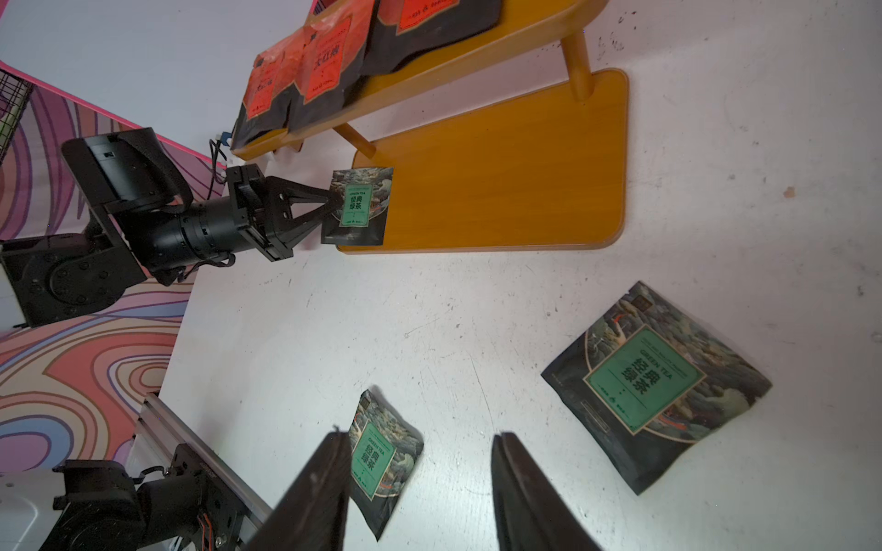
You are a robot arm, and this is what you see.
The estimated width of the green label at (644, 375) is 4.9 cm.
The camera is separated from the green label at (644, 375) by 18.6 cm.
